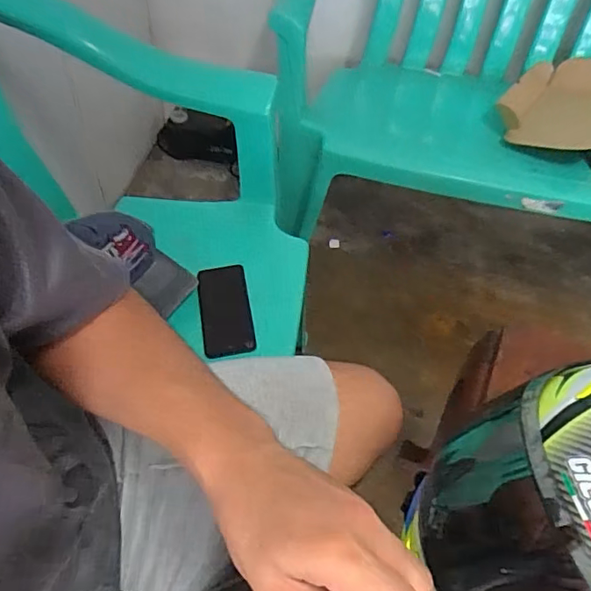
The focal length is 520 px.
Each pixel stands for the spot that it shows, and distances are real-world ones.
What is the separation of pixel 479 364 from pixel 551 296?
73.1 centimetres

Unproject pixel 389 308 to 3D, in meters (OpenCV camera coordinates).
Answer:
(0.243, 0.033, 1.329)

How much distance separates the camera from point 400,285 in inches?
54.67

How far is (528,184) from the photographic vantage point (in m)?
1.025

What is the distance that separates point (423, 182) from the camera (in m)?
1.035

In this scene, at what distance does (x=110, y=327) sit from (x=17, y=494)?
126mm

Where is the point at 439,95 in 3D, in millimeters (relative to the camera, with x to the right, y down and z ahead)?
(355, -493, 1269)

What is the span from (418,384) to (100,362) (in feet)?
3.008

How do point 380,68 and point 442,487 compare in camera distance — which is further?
point 380,68

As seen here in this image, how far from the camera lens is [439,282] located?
1.404 m

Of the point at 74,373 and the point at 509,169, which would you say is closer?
the point at 74,373

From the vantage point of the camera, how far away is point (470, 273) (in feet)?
4.657

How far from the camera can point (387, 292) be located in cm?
136.8

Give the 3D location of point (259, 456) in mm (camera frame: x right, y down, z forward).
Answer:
(-22, 97, 310)

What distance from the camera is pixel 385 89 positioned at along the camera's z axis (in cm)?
130.2

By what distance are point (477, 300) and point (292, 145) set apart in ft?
2.116

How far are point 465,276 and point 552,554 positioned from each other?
3.629 feet

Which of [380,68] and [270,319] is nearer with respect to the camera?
[270,319]

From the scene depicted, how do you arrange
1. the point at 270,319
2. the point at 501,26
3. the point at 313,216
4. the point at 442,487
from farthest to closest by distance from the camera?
the point at 501,26
the point at 313,216
the point at 270,319
the point at 442,487

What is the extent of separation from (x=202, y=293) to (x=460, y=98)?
85.6cm

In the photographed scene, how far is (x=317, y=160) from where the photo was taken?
1084 millimetres

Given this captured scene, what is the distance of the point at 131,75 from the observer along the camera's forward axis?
76.7 centimetres

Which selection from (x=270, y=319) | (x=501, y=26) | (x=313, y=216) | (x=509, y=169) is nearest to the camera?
(x=270, y=319)
